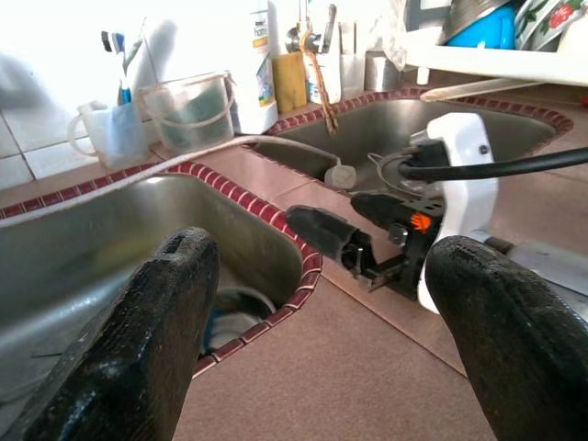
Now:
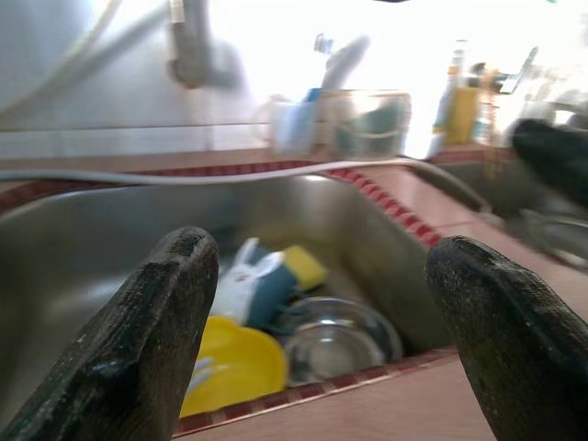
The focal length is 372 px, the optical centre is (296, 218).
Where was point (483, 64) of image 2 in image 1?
[297, 28]
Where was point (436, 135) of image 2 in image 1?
[268, 106]
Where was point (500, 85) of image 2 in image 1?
[317, 46]
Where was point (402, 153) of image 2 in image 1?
[240, 132]
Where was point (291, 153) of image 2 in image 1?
[126, 161]
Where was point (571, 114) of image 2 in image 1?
[385, 59]
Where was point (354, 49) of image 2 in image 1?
[160, 37]
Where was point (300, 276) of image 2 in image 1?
hidden
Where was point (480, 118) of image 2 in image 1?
[310, 80]
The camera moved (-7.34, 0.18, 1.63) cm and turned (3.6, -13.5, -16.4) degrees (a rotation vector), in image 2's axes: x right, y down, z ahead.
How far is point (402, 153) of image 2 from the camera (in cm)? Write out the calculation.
In image 1: (240, 132)
Lens distortion: small
With the camera's turn undone = (240, 132) rotated by (-3.6, 13.5, 16.4) degrees = (350, 156)
Parallax in x = 350 - 402 = -52 px
Pixels from centre = 350 - 296 = 54 px
Depth = (focal length * move right - pixels from centre * move ahead) / parallax = (372 * (-7.34) - 54 * 1.63) / (-52) = (-2730.48 - 88.02) / (-52) = -2818.5 / (-52) = 54.2 cm
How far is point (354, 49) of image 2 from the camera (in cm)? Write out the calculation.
In image 1: (160, 37)
Lens distortion: small
With the camera's turn undone = (160, 37) rotated by (-3.6, 13.5, 16.4) degrees = (303, 55)
Parallax in x = 303 - 354 = -51 px
Pixels from centre = 303 - 296 = 7 px
Depth = (focal length * move right - pixels from centre * move ahead) / parallax = (372 * (-7.34) - 7 * 1.63) / (-51) = (-2730.48 - 11.41) / (-51) = -2741.89 / (-51) = 53.8 cm
